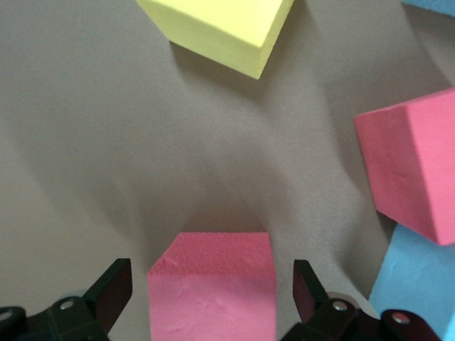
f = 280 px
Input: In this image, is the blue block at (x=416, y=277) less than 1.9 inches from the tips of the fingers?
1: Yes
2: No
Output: 2
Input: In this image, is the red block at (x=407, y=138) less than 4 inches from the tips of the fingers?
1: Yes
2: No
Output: 2
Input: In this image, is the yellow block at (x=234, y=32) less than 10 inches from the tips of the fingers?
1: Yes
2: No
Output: 1
